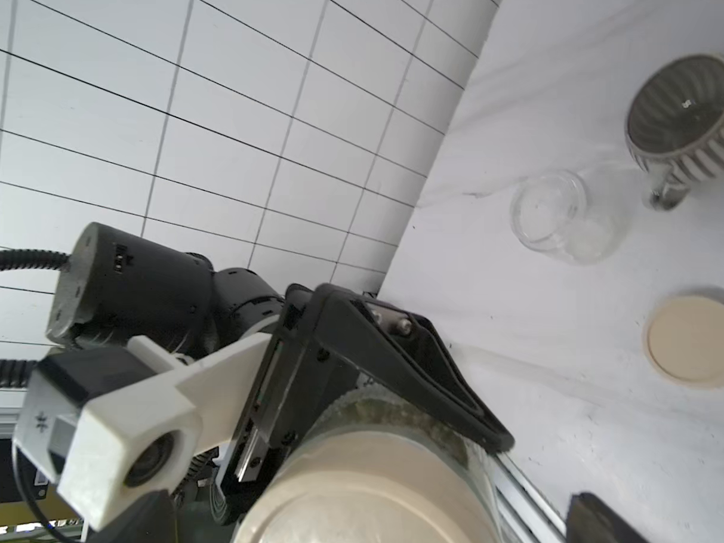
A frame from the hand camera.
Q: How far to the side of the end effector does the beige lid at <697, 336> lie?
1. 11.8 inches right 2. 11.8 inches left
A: 1.
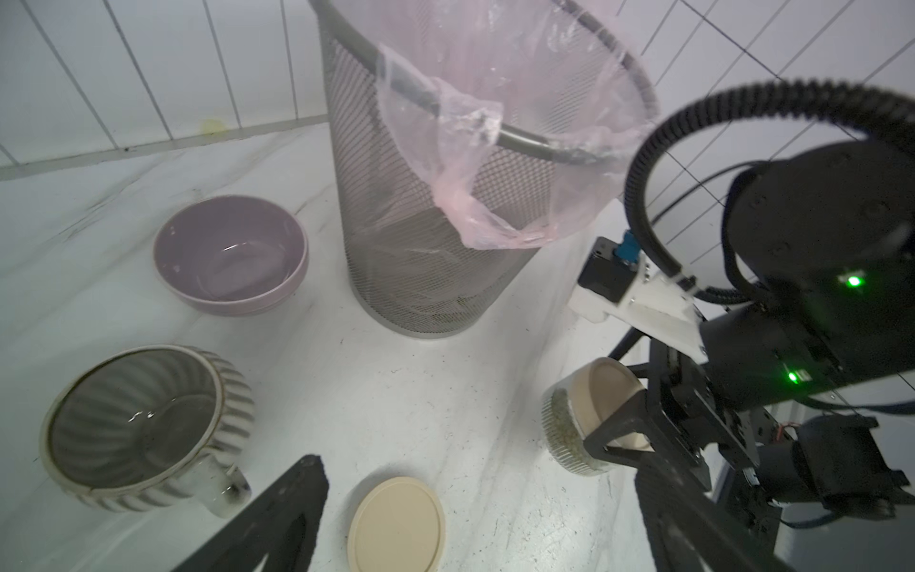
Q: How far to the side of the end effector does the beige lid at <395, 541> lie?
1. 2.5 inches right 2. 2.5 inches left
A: 2.
